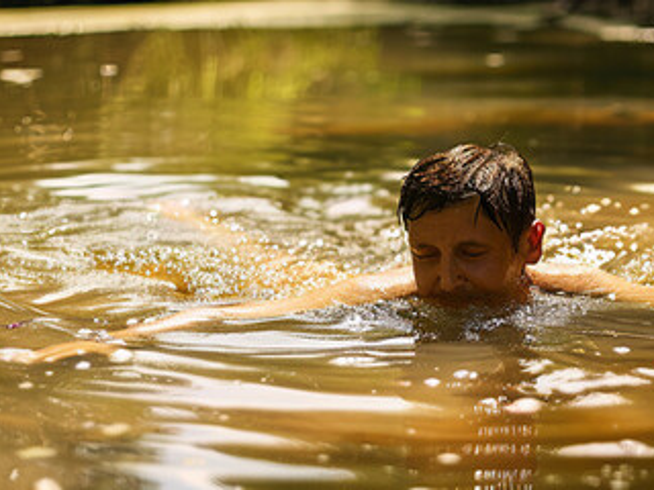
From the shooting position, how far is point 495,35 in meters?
15.8

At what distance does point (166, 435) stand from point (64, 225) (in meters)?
2.54

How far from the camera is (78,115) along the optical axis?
26.5ft

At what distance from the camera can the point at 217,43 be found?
13.5 m

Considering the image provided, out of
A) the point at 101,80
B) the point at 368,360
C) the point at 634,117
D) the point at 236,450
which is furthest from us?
the point at 101,80

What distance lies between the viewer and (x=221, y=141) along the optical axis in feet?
23.6

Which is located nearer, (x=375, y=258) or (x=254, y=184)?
(x=375, y=258)

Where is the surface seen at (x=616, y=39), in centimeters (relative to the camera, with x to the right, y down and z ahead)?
(316, -225, 1491)

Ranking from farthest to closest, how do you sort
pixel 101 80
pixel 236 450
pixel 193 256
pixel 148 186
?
pixel 101 80
pixel 148 186
pixel 193 256
pixel 236 450

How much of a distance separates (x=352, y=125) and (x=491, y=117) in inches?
33.0

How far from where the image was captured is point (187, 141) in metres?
7.17

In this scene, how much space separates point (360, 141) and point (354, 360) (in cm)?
396

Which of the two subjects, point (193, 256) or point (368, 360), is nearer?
point (368, 360)

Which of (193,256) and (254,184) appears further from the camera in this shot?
(254,184)

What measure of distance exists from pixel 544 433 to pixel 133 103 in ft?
20.8

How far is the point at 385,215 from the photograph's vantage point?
5466 mm

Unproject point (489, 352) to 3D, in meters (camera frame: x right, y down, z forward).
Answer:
(0.40, 0.26, 3.36)

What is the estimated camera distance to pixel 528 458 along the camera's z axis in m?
2.56

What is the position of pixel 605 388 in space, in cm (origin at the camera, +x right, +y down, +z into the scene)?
(61, 32, 298)

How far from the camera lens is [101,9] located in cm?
1845

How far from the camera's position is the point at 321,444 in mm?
2683

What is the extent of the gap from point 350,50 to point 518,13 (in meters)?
8.41

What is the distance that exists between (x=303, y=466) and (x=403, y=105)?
6248 mm
